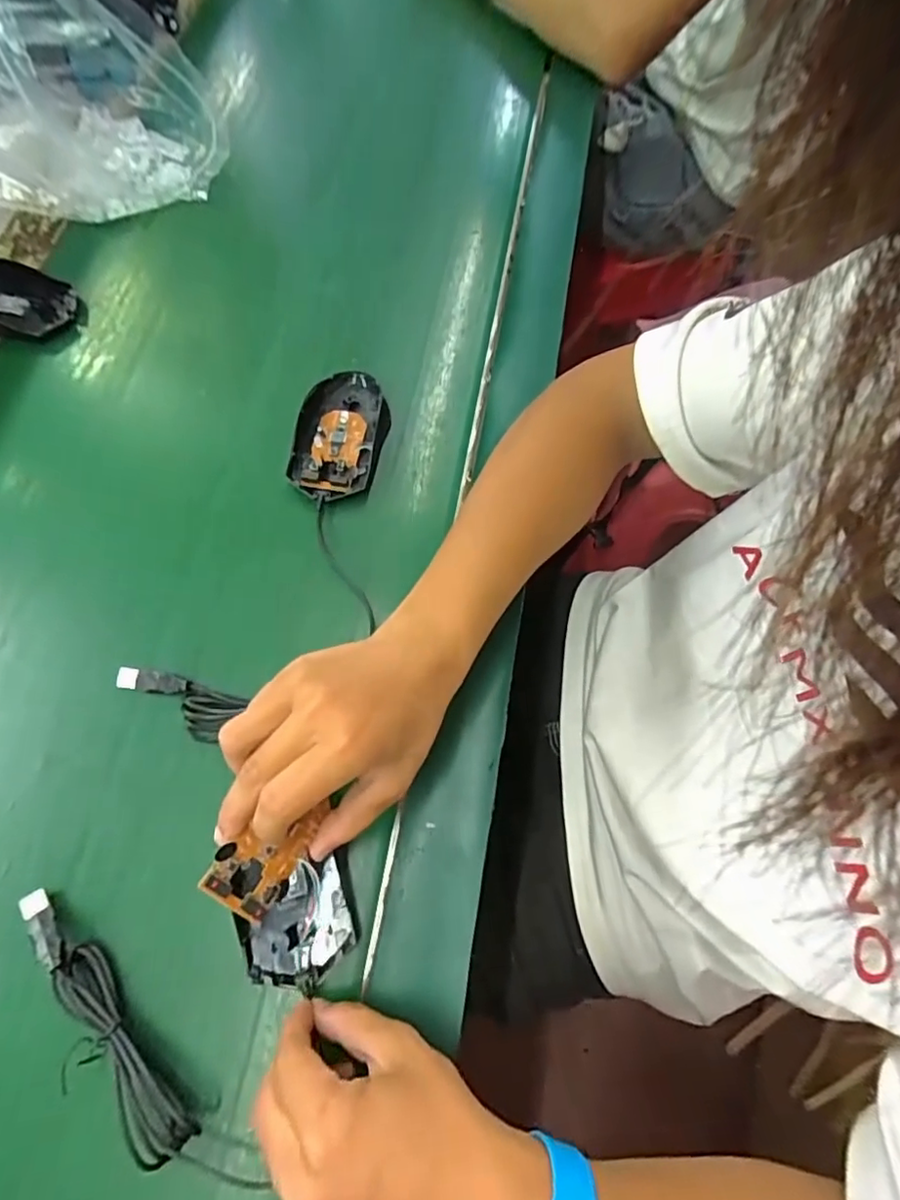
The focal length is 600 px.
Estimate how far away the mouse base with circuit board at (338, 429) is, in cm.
45.0
